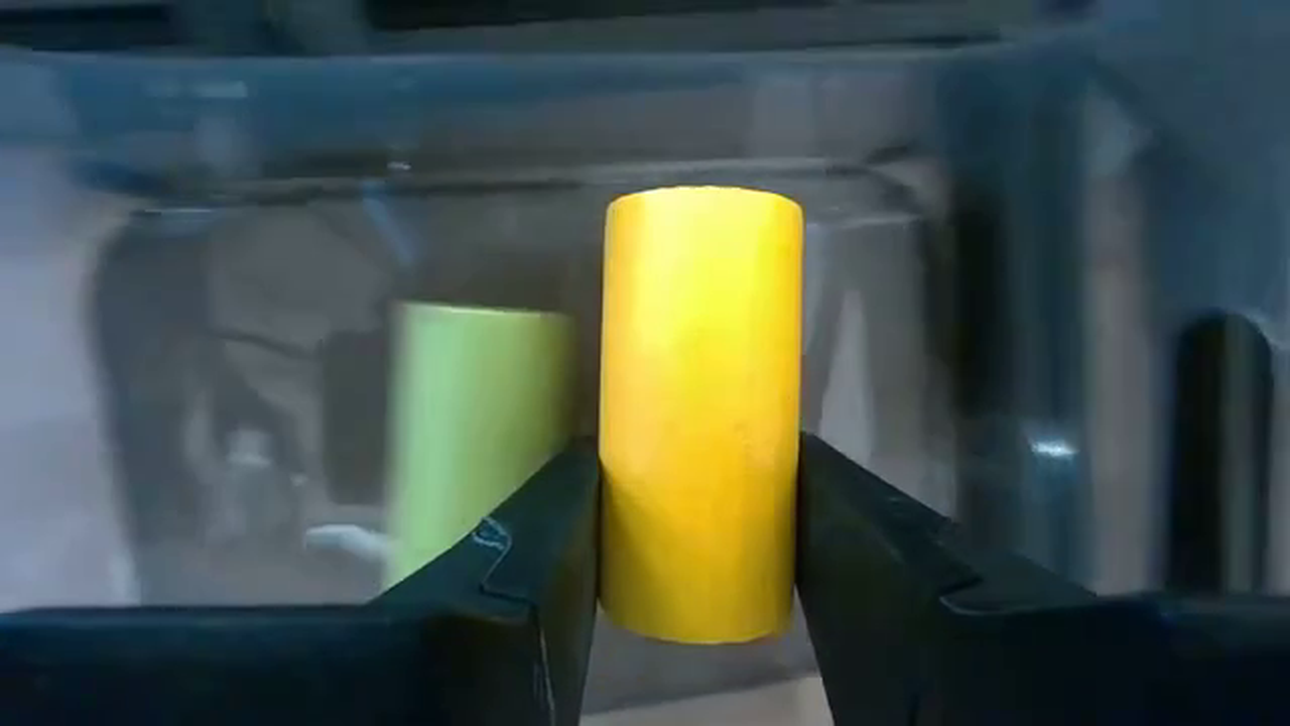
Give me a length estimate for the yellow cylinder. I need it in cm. about 6.0 cm
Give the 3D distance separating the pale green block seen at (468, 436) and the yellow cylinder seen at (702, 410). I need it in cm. about 4.5 cm
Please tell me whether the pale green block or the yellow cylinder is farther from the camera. the pale green block
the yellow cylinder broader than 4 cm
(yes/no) no
